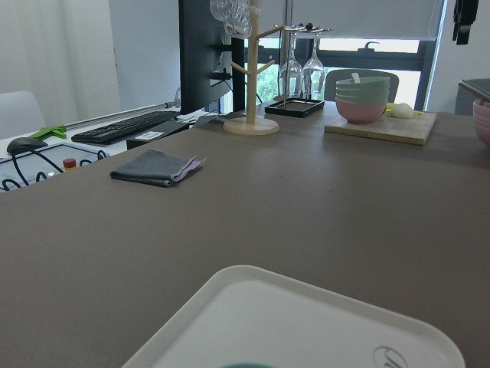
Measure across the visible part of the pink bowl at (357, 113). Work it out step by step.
Actual span ~ 11.4 cm
Edges: (338, 110), (383, 113)
Apparent span = sqrt((383 - 338)**2 + (113 - 110)**2) = 45 px
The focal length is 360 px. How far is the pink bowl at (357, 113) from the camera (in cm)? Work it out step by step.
Distance from the camera = focal length * actual span / apparent span = 360 * 11.4 / 45 = 91.2 cm
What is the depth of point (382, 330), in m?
0.305
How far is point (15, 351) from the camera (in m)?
0.282
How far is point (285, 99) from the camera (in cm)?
116.3
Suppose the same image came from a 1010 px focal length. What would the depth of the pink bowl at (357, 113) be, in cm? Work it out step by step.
Distance from the camera = focal length * actual span / apparent span = 1010 * 11.4 / 45 = 255.9 cm
